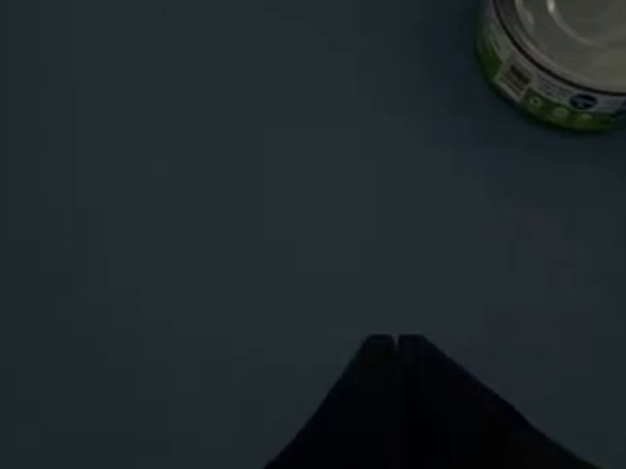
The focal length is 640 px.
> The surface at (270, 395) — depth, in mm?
The depth is 221 mm.
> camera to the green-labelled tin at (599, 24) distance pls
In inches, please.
Close to 9.5 in.
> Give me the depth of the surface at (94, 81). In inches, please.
Roughly 10.4 in.
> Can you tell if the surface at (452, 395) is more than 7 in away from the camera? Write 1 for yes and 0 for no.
0
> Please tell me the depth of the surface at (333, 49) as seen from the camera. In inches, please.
The depth is 10.8 in.
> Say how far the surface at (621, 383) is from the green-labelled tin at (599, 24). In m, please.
About 0.135 m, straight-line.
